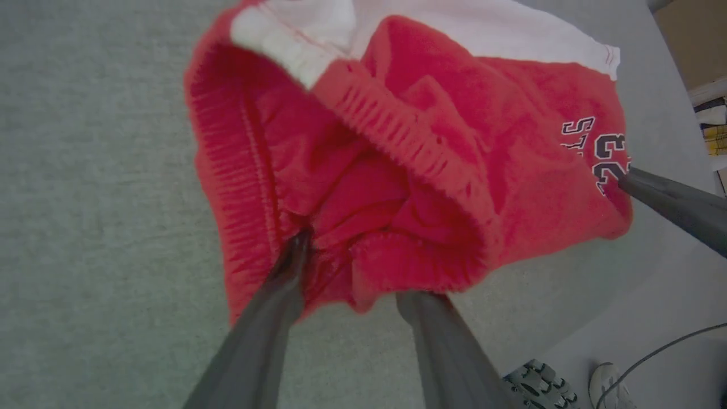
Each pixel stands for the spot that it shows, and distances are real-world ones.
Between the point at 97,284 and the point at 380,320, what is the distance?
0.109 meters

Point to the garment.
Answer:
[409, 113]

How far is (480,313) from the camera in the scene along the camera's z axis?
0.530 ft

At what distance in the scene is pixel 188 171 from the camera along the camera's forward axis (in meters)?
0.106

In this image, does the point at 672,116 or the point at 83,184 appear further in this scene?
the point at 672,116

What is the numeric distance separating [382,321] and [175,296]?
3.37 inches

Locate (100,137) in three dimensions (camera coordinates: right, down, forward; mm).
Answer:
(-93, -21, 96)

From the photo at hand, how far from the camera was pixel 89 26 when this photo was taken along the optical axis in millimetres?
100

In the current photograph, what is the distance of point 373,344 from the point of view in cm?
12.8

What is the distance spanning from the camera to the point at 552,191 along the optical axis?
0.542 ft

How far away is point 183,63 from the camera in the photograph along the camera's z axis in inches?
4.33

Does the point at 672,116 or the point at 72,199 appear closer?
the point at 72,199

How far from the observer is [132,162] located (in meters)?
0.099

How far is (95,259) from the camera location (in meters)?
0.092

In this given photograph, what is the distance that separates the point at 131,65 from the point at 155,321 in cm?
9.5

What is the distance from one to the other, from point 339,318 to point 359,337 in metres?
0.013

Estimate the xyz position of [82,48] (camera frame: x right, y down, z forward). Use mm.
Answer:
(-104, -55, 98)

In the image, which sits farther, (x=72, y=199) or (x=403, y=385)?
(x=403, y=385)
